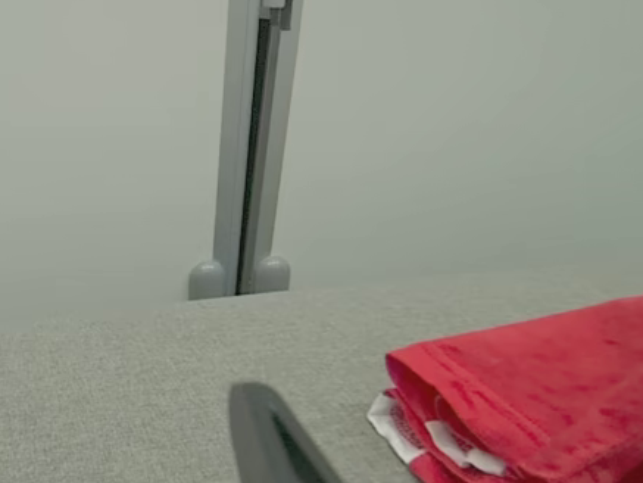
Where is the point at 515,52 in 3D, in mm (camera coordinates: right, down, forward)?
(183, -184, 835)

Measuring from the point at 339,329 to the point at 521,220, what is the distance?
0.55 metres

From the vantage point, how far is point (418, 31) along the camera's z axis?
78.4cm

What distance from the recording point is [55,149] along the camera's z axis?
2.204 ft

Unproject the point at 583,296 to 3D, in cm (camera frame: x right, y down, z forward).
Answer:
(15.7, 3.7, 50.8)

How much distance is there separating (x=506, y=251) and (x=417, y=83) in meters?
0.25

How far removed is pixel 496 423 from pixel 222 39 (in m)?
0.51

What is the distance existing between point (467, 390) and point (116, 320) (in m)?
0.21

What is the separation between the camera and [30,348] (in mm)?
378

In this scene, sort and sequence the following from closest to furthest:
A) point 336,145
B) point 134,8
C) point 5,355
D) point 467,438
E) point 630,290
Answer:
point 467,438
point 5,355
point 630,290
point 134,8
point 336,145

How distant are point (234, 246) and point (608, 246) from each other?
18.30 inches

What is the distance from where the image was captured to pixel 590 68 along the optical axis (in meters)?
0.88

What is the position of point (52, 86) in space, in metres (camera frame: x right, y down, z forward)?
(-0.242, -0.146, 0.651)

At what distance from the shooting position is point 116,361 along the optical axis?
368mm

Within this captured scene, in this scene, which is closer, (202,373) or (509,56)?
(202,373)

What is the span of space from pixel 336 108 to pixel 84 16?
0.874 feet

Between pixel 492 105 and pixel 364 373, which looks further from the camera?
pixel 492 105

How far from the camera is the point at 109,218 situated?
72.2 cm

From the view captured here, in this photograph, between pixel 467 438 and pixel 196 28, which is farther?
pixel 196 28

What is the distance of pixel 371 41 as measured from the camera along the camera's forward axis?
0.77m

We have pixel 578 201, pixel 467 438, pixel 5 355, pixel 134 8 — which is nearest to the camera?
pixel 467 438

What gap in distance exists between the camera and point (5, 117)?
64.2 cm

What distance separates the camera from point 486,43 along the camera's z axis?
2.681 feet
